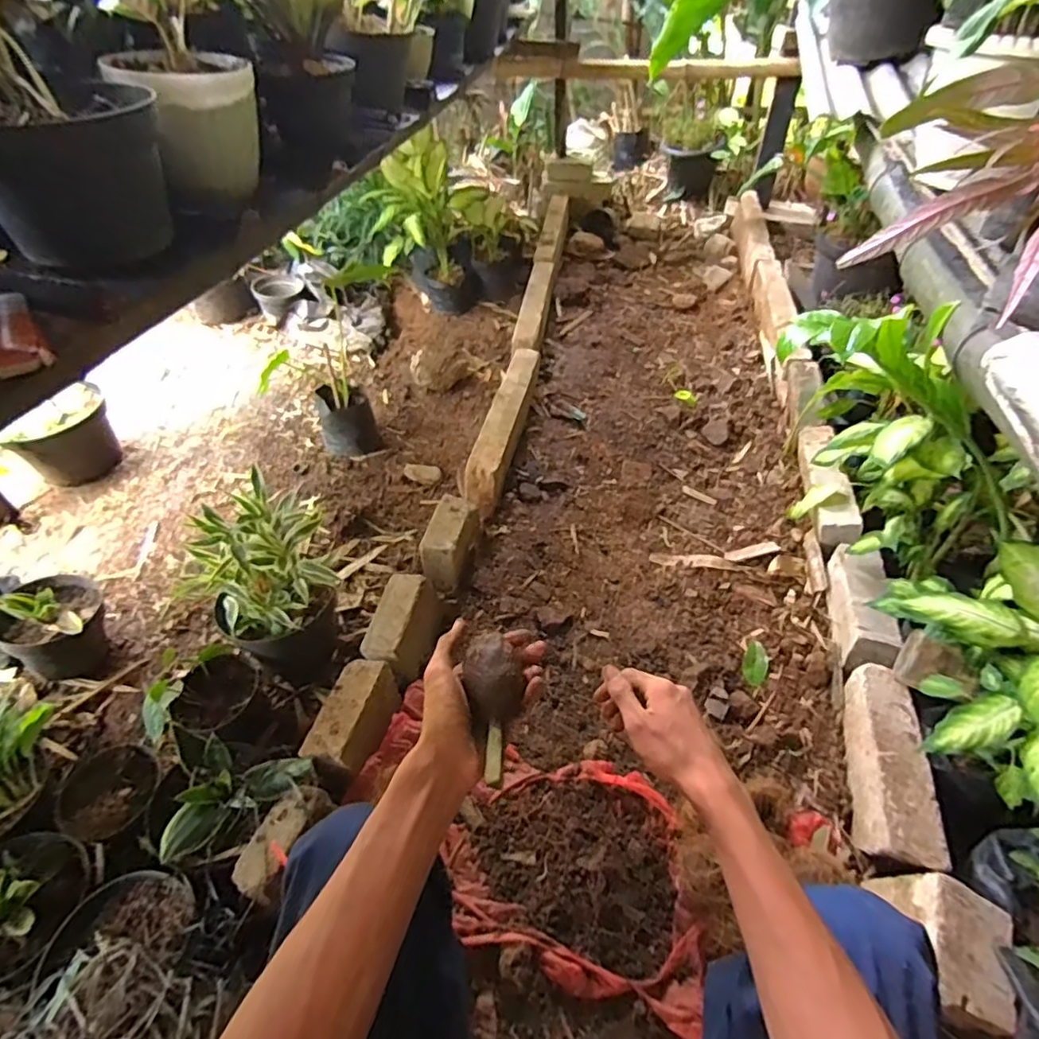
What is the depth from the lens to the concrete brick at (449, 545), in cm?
130.4
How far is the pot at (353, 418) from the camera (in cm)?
162.3
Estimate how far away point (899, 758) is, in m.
0.88
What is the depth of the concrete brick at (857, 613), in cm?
110.4
